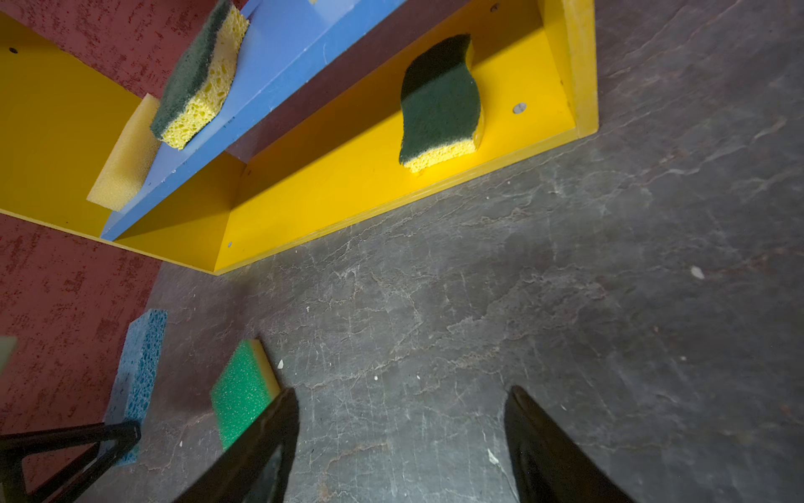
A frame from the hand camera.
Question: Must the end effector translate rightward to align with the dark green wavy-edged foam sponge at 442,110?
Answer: yes

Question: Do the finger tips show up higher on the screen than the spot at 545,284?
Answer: no

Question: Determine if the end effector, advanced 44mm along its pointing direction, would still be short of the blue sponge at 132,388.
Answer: yes

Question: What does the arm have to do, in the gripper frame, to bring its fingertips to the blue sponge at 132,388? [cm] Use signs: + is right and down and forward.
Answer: -23.2, 12.5, 10.3

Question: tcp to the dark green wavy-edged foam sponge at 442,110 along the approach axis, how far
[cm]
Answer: 18.7

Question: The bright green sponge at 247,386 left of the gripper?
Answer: yes

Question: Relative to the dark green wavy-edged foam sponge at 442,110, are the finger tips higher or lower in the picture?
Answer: lower

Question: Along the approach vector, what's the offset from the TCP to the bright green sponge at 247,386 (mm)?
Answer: 127

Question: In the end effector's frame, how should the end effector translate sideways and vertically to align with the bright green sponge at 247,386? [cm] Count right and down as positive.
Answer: -14.9, 15.2

